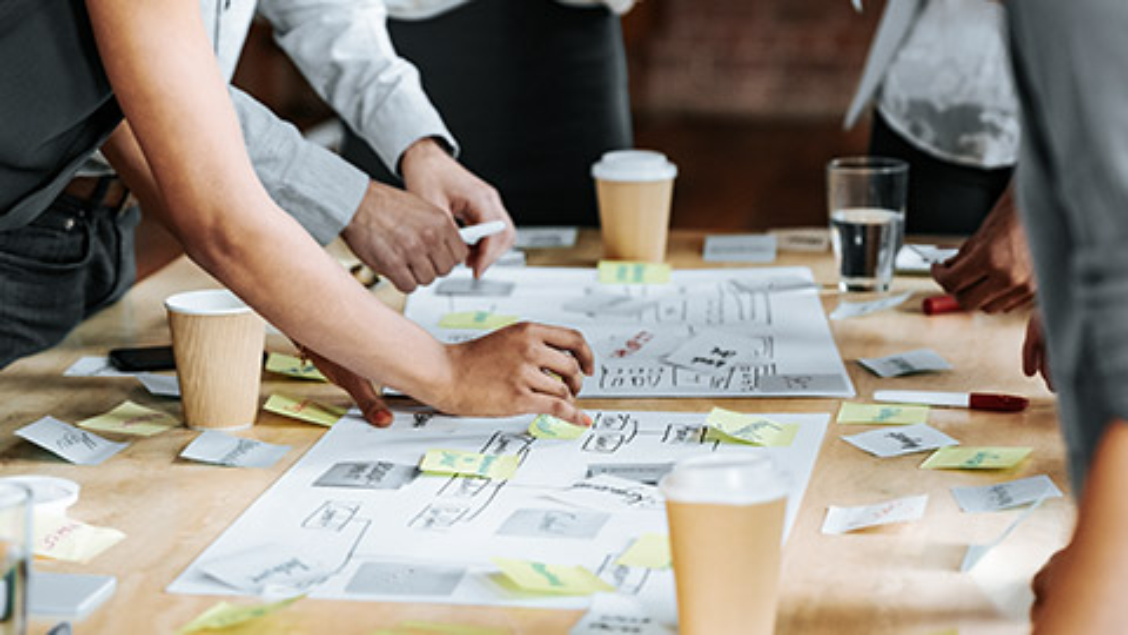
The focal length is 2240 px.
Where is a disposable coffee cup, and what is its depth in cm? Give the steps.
Position in the image: (217, 358)
Edges: (205, 290), (226, 429)
Span in pixels = √((226 - 205)² + (429 - 290)²) = 141 px
Real span ≈ 11.3 cm
Distance from the camera = focal length × real span / span in pixels = 2240 × 11.3 / 141 = 179.5 cm
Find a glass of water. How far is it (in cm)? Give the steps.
Position in the image: (865, 219)
Edges: (863, 290), (868, 158)
Span in pixels = √((868 - 863)² + (290 - 158)²) = 132 px
Real span ≈ 12.9 cm
Distance from the camera = focal length × real span / span in pixels = 2240 × 12.9 / 132 = 218.9 cm
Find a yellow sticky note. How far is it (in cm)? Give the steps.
Position in the image: (551, 577)
Edges: (494, 563), (614, 589)
Span in pixels = √((614 - 494)² + (589 - 563)²) = 123 px
Real span ≈ 8.2 cm
Distance from the camera = focal length × real span / span in pixels = 2240 × 8.2 / 123 = 149.3 cm
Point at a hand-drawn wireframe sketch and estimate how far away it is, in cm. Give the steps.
Position in the image: (480, 511)
Edges: (170, 586), (814, 459)
Span in pixels = √((814 - 170)² + (586 - 459)²) = 656 px
Real span ≈ 47.2 cm
Distance from the camera = focal length × real span / span in pixels = 2240 × 47.2 / 656 = 161.2 cm
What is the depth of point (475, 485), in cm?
166.8
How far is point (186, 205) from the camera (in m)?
1.617
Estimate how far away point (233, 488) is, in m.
1.679
